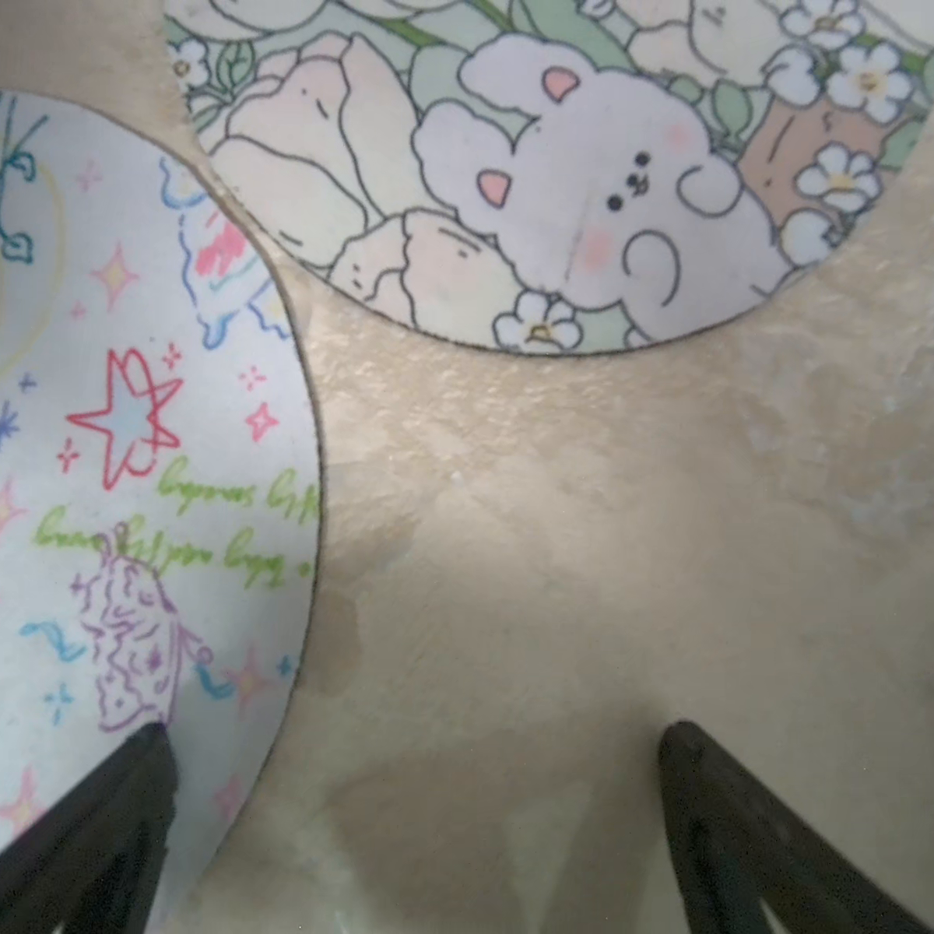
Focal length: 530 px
1. What distance is the pink round cartoon-print coaster near (554,177) from the camera at? (in centimetres)
11.4
2. How far left or right of the fingertips is the pink round cartoon-print coaster near (554,177)? (in centimetres) Use signs: + is right.
2.9
3. Where does the pink round cartoon-print coaster near (554,177) lie vertically with respect to the gripper's line of approach, according to the wrist camera? (in centimetres) Count up as positive.
8.9
